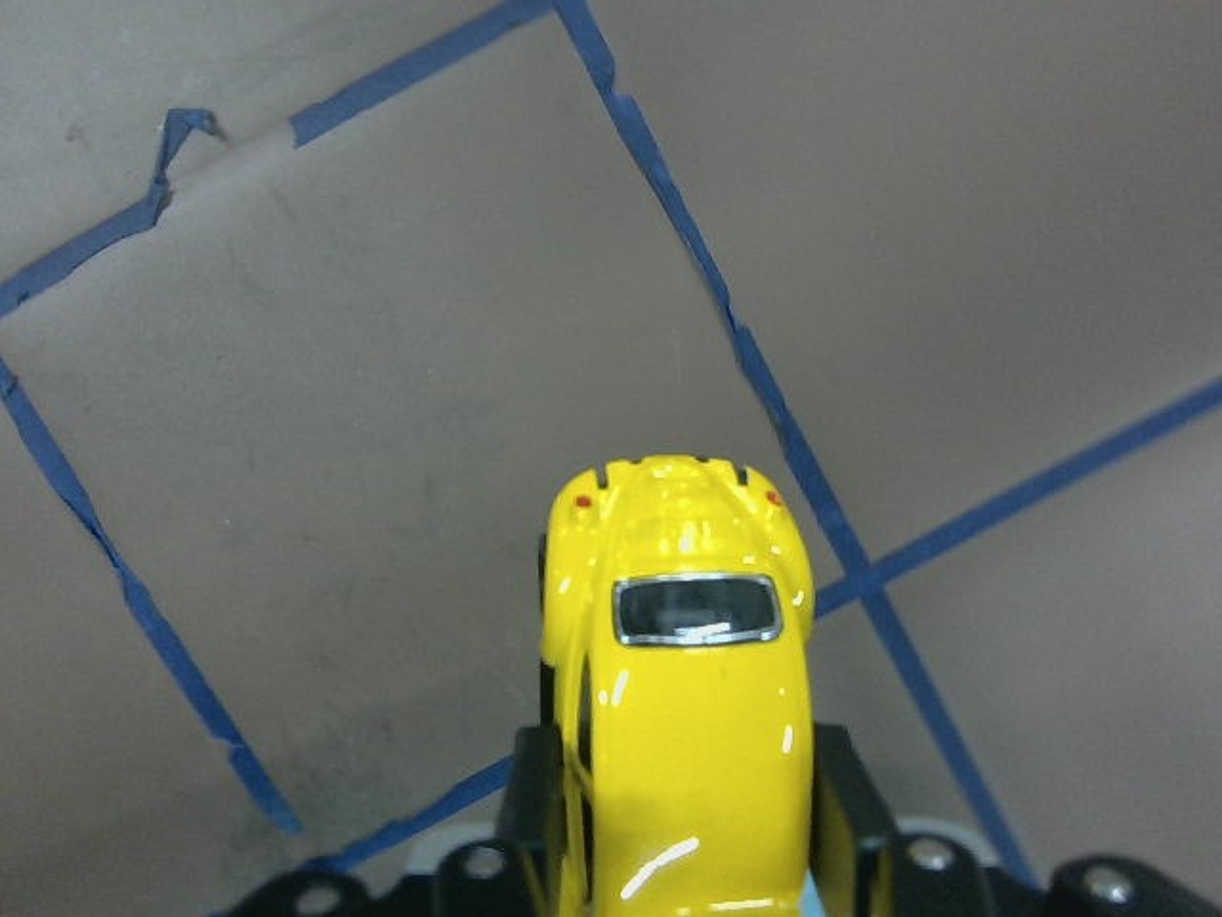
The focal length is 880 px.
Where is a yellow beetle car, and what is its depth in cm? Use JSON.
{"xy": [673, 554], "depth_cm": 16.1}
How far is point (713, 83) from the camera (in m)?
0.304
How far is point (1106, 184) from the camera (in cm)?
30.9
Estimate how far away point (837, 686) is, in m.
0.332
